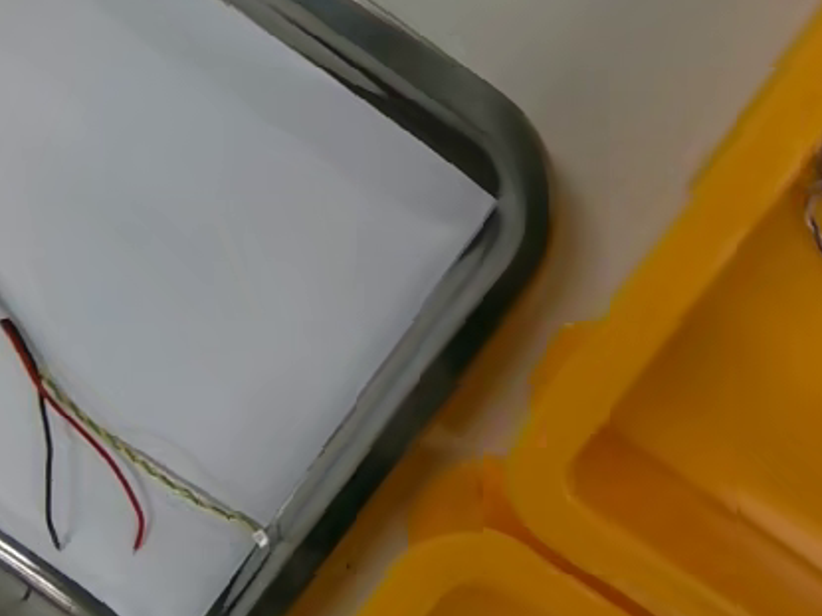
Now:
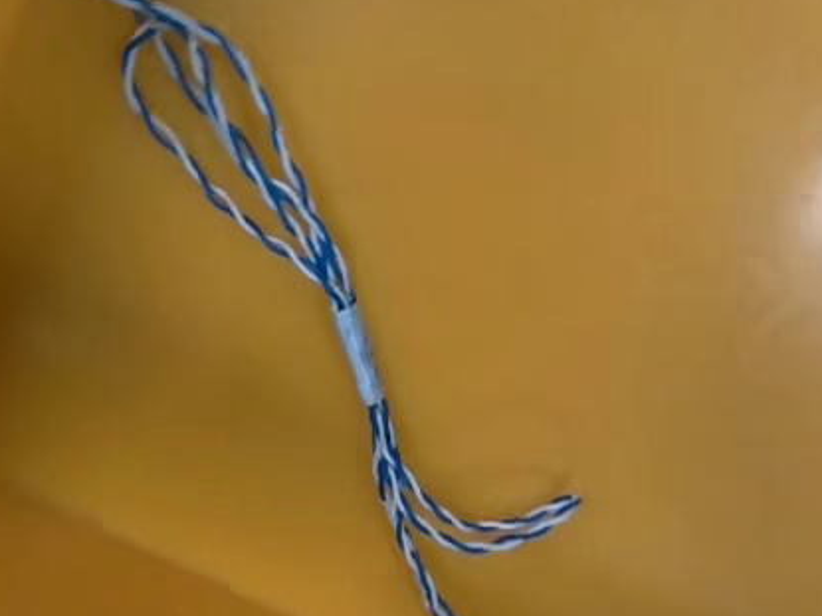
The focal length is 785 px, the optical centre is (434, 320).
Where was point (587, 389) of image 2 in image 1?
out of view
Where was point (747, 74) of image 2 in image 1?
out of view
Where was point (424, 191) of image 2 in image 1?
out of view
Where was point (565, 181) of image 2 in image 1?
out of view
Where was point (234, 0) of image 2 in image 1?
out of view
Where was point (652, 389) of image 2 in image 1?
out of view
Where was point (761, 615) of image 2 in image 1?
out of view
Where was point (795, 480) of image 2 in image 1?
out of view
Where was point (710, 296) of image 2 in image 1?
out of view
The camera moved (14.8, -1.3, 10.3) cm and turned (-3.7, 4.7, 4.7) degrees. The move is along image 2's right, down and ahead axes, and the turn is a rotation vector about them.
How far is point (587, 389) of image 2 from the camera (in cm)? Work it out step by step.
Match in image 1: out of view, so can't triangulate
Depth by eye ≈ 16.0 cm
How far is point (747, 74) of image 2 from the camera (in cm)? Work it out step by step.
Match in image 1: out of view, so can't triangulate
Depth by eye ≈ 14.1 cm
